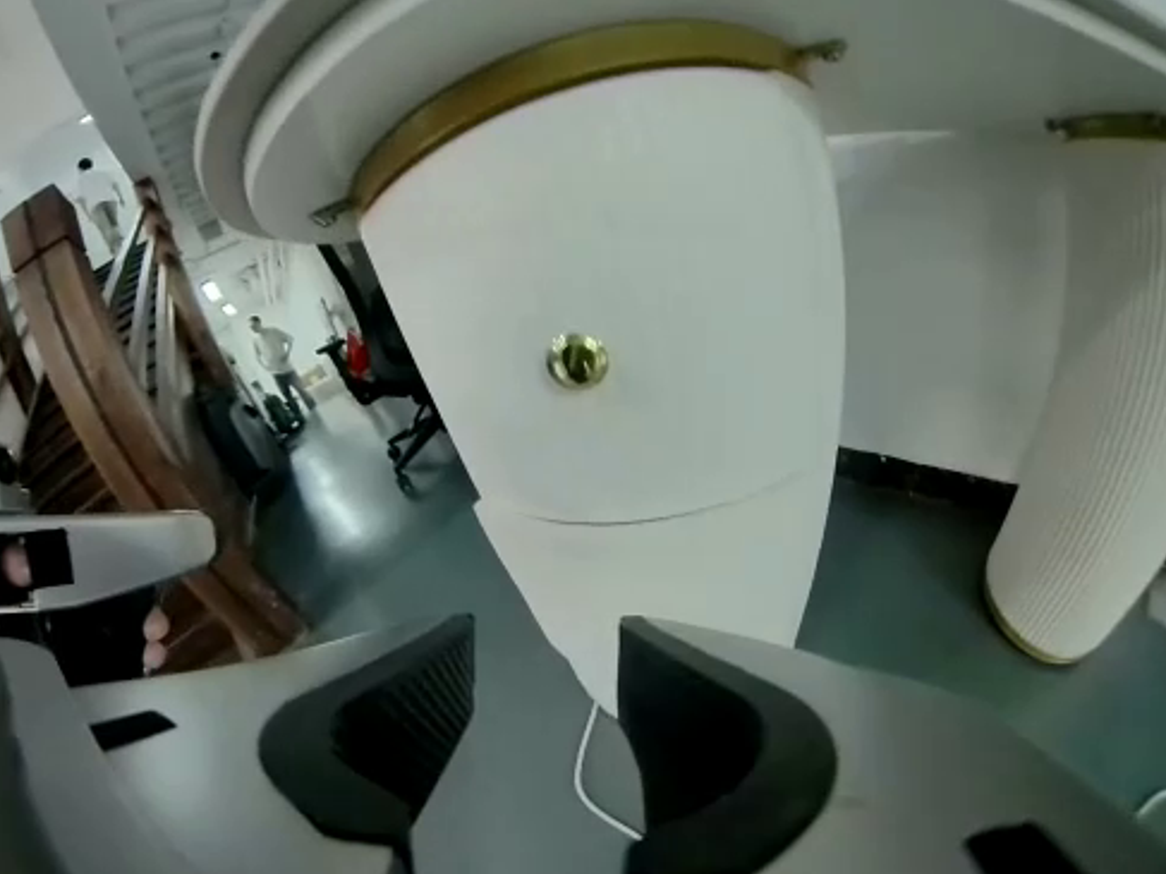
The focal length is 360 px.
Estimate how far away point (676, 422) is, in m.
0.173
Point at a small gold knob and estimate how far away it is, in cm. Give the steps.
Pixel: (578, 360)
Endpoints: (547, 361), (606, 361)
Span in the image = 606 − 547 = 59 px
Real span ≈ 2.6 cm
Depth = focal length × real span / span in the image = 360 × 2.6 / 59 = 15.9 cm
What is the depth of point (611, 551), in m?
0.231
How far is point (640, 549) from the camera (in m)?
0.223
